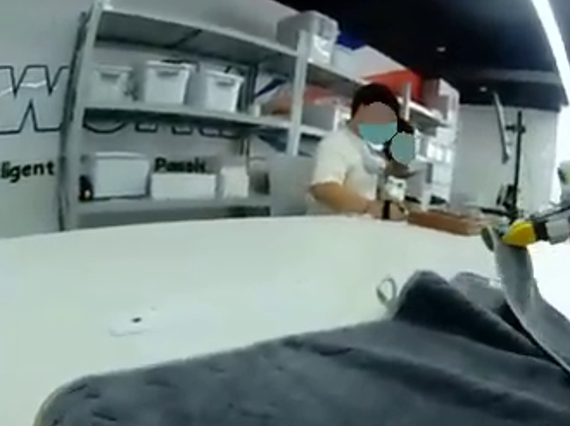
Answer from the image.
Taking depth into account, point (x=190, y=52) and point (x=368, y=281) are 2.67 m apart.
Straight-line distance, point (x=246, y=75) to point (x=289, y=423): 3.16 m.
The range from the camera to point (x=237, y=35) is 2.25 m.
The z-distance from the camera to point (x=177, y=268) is 0.53 m.
